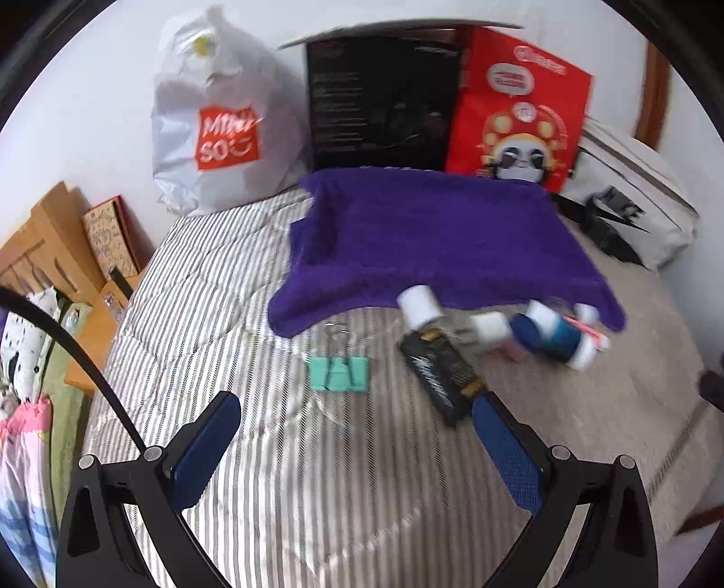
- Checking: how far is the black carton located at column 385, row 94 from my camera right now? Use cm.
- 28.8 centimeters
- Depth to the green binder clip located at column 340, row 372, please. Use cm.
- 19.0 centimeters
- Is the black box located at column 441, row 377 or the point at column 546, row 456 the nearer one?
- The point at column 546, row 456
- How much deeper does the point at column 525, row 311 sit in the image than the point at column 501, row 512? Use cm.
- 10.3 centimeters
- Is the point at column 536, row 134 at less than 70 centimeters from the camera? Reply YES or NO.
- YES
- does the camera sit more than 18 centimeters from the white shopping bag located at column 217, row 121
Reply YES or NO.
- YES
